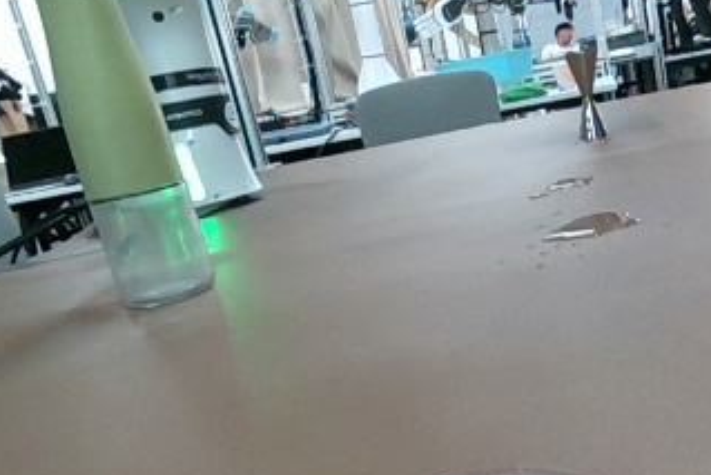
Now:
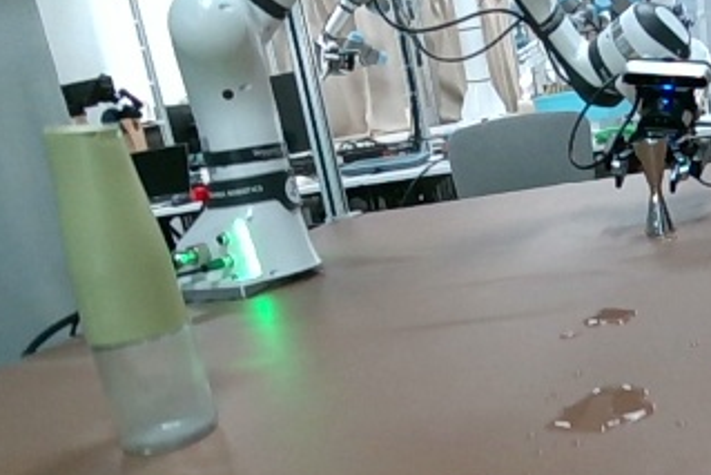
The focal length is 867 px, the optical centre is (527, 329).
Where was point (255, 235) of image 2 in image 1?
[197, 158]
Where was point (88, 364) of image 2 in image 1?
[45, 275]
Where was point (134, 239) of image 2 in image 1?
[133, 93]
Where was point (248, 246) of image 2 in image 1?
[191, 170]
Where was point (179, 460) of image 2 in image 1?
[188, 306]
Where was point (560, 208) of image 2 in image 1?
[487, 138]
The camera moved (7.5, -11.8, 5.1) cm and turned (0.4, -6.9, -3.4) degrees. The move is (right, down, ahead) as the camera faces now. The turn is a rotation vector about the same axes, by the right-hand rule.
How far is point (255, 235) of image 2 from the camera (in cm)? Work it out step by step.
Match in image 1: (197, 158)
Lens distortion: small
Corrected for the turn = (197, 158) rotated by (-0.4, 6.9, 3.4) degrees = (322, 155)
Parallax in y = 155 - 235 = -80 px
Pixels from centre = 155 - 329 = -174 px
Depth = (focal length × move down - pixels from centre × move ahead) / parallax = (867 × (-11.8) - (-174) × 5.1) / (-80) = (-10230.6 - (-887.4)) / (-80) = -9343.2 / (-80) = 116.8 cm
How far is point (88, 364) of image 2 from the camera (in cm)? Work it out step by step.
Match in image 1: (45, 275)
Lens distortion: small
Corrected for the turn = (45, 275) rotated by (-0.4, 6.9, 3.4) degrees = (177, 260)
Parallax in y = 260 - 364 = -104 px
Pixels from centre = 260 - 329 = -69 px
Depth = (focal length × move down - pixels from centre × move ahead) / parallax = (867 × (-11.8) - (-69) × 5.1) / (-104) = (-10230.6 - (-351.9)) / (-104) = -9878.7 / (-104) = 95.0 cm
